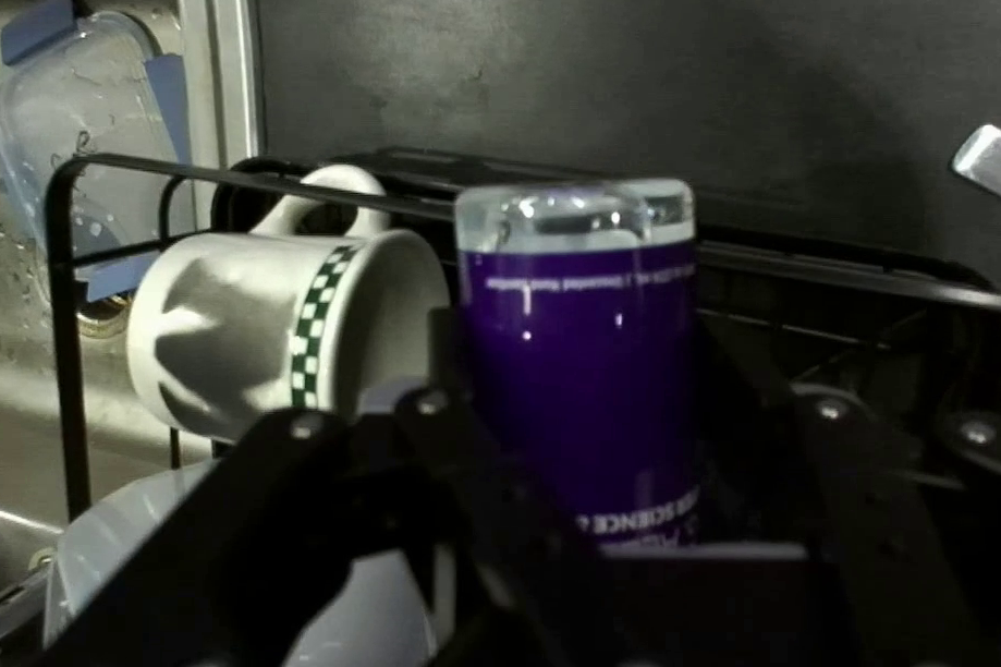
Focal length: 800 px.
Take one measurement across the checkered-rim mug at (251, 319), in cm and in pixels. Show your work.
Physical span ≈ 11.2 cm
Opposite edges: (127, 346), (444, 279)
Span in the image = √((444 − 127)² + (346 − 279)²) = 324 px
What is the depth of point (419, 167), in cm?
34.4
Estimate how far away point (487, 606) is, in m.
0.087
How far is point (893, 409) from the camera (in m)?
0.262
